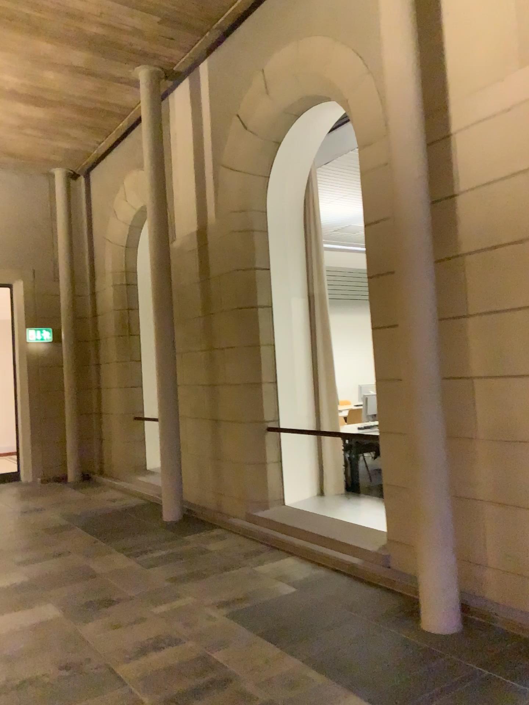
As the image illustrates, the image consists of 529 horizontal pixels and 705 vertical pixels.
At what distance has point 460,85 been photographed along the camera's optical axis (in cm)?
368

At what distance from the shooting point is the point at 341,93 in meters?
4.71

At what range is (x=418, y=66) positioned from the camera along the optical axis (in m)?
3.35

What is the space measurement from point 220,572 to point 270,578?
1.33 feet

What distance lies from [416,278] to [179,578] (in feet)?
8.85

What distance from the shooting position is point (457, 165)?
12.2 feet

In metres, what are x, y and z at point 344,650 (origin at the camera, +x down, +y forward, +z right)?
(1.58, 3.03, 0.42)

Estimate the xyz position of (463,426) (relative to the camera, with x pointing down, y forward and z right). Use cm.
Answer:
(52, 374, 127)

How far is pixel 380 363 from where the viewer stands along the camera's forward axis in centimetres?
424

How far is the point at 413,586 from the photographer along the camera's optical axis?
3605 mm

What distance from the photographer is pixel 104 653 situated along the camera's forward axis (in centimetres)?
316

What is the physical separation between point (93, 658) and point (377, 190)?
3.47 meters

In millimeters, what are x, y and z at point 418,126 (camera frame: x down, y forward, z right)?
(-1229, 3305, 876)

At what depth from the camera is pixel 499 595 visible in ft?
11.7

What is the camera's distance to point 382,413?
168 inches

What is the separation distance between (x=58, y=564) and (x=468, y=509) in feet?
10.4

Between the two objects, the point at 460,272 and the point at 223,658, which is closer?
the point at 223,658

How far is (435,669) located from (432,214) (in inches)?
103

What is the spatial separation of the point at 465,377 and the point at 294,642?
1.86 m
